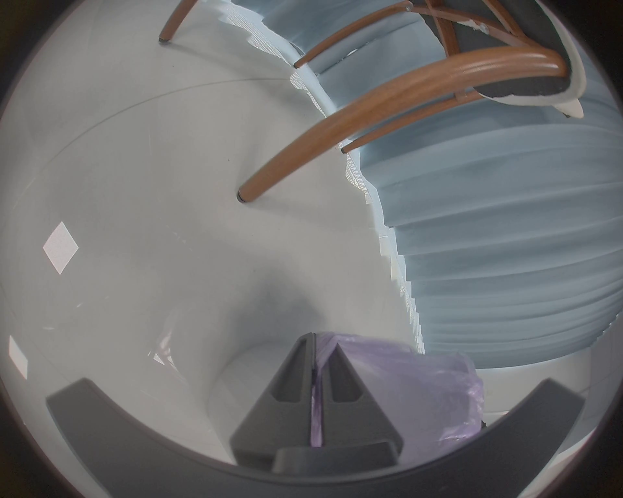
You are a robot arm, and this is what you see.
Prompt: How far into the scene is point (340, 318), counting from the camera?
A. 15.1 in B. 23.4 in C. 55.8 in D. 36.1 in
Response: A

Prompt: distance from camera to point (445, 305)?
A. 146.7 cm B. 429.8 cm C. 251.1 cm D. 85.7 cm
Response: D

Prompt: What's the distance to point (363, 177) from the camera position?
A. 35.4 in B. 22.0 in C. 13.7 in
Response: B

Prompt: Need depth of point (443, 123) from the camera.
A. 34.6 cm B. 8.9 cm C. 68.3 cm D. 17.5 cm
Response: A

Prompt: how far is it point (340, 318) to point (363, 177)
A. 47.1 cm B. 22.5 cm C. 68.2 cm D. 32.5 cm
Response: A

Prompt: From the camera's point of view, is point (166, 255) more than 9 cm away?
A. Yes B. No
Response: A

